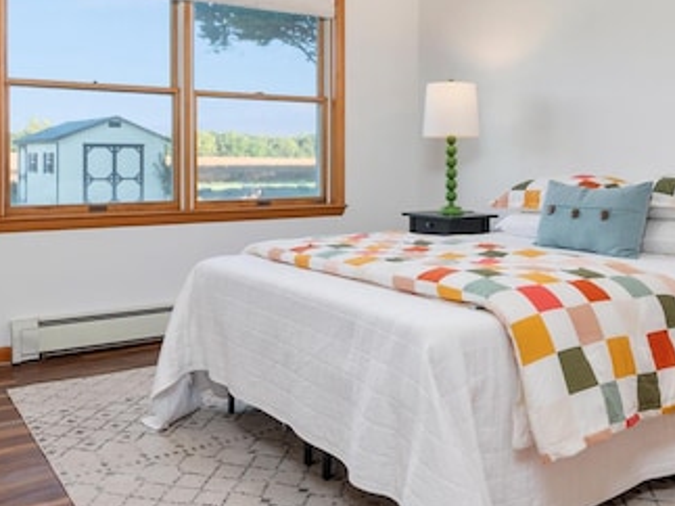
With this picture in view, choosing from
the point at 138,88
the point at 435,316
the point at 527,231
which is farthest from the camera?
the point at 138,88

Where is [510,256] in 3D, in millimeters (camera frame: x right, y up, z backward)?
(629, -9, -2586)

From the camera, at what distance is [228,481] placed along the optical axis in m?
2.40

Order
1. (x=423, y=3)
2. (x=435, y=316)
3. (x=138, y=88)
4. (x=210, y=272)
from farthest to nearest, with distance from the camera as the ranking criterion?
(x=423, y=3) > (x=138, y=88) > (x=210, y=272) > (x=435, y=316)

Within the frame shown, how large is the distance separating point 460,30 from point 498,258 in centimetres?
254

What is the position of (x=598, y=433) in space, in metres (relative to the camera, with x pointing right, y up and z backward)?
(0.65, -0.45, -1.80)

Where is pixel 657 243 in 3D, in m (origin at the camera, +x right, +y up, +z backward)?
(1.32, 0.04, -2.88)

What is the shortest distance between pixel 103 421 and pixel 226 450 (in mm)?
609

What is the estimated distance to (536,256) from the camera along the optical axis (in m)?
2.57

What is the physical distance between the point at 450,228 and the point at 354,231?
3.01ft

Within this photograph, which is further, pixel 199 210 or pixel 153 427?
pixel 199 210

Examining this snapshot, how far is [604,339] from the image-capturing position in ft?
6.22

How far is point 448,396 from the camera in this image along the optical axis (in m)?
1.68

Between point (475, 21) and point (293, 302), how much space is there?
2.90 meters

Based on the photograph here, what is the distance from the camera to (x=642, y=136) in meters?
3.47

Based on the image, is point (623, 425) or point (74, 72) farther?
point (74, 72)

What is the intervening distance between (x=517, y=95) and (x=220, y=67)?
5.88 feet

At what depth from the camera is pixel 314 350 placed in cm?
216

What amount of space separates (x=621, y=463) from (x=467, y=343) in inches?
27.1

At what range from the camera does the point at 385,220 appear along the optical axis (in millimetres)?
4979

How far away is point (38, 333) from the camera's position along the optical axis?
3855 mm

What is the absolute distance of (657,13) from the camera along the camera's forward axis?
11.0 ft

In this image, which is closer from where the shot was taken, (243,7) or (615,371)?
(615,371)
